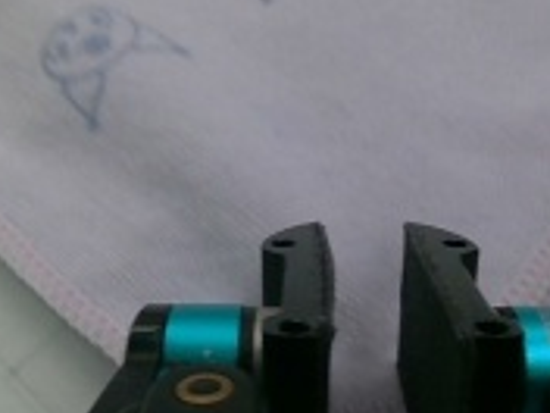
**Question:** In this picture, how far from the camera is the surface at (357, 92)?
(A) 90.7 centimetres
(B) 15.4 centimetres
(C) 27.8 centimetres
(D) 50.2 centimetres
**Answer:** B

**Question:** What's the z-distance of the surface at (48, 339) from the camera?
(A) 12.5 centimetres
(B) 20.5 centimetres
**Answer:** A

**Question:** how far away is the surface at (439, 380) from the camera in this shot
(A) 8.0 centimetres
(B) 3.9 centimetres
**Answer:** A

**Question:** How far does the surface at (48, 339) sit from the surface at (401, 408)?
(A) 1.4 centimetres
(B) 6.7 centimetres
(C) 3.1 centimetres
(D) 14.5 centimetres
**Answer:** B

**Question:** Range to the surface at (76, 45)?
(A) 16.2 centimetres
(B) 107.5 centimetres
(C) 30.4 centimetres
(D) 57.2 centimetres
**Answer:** A

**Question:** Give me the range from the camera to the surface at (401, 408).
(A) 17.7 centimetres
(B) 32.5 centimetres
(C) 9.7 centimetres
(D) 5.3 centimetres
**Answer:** C

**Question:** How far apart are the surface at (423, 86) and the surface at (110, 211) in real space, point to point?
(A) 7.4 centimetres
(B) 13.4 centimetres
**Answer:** A

